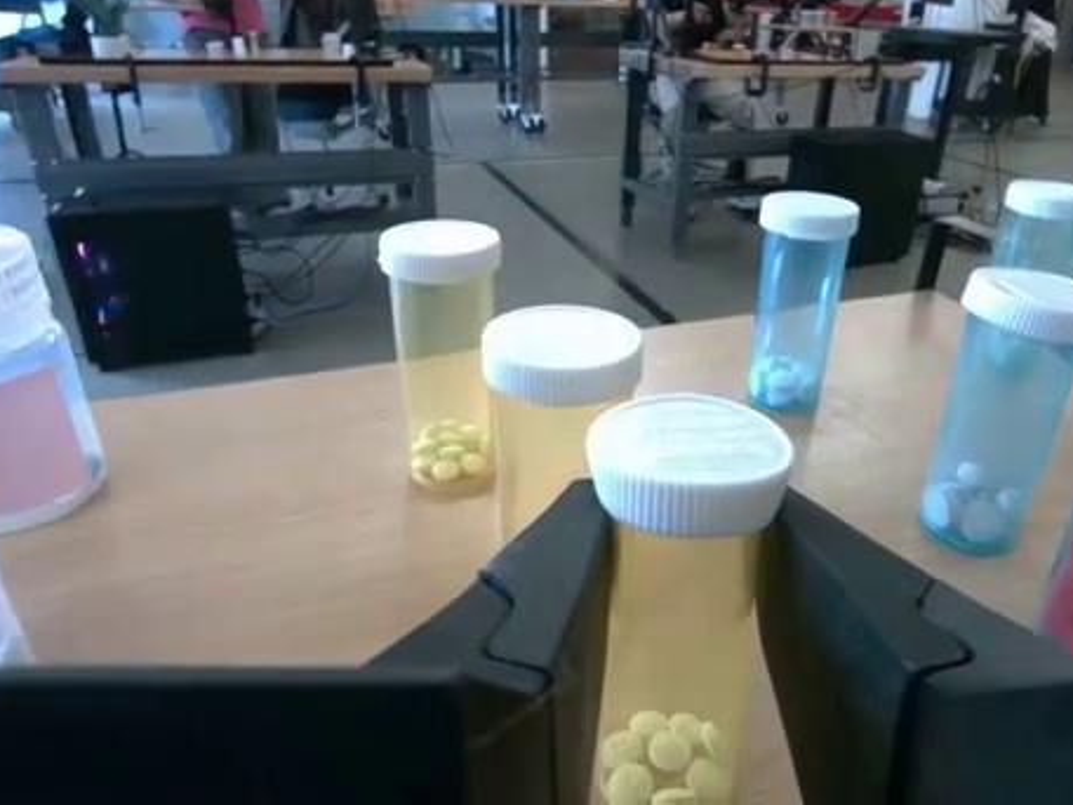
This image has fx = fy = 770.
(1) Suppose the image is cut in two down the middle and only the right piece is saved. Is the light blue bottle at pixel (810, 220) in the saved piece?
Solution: yes
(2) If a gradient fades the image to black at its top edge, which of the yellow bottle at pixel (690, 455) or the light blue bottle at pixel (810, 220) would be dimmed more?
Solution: the light blue bottle
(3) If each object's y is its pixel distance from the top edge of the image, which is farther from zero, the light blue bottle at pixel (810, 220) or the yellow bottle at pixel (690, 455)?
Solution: the yellow bottle
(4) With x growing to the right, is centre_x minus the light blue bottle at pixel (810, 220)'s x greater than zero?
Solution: no
